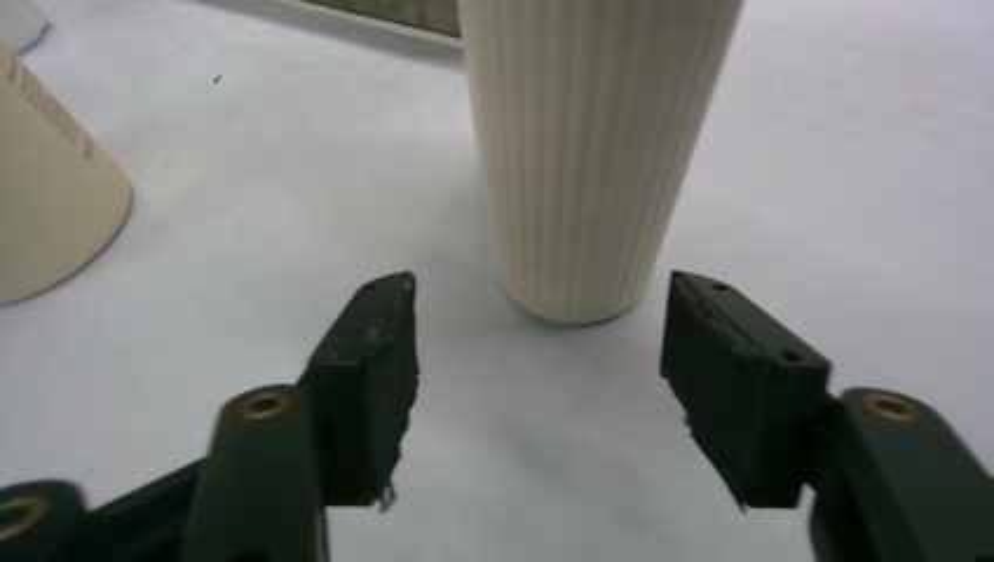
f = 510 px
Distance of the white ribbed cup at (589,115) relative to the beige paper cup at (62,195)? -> In the real scene, the beige paper cup at (62,195) and the white ribbed cup at (589,115) are separated by 192 mm, point to point.
